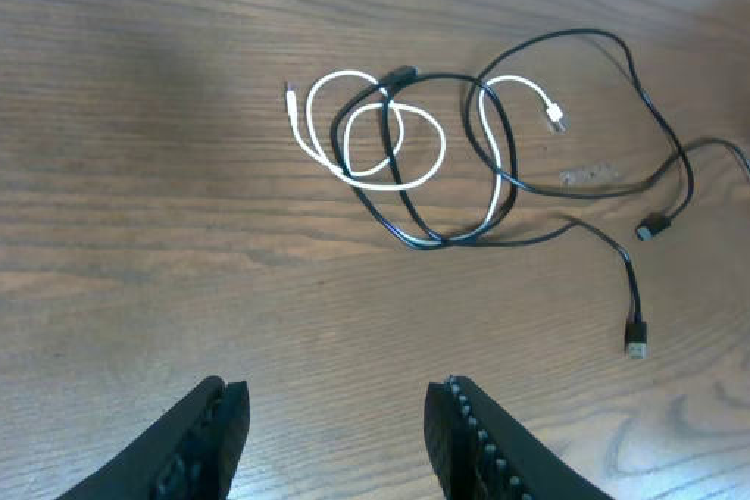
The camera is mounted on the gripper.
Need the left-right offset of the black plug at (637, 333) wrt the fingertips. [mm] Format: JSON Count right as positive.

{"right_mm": 278}

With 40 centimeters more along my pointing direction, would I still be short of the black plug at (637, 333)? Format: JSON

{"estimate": false}

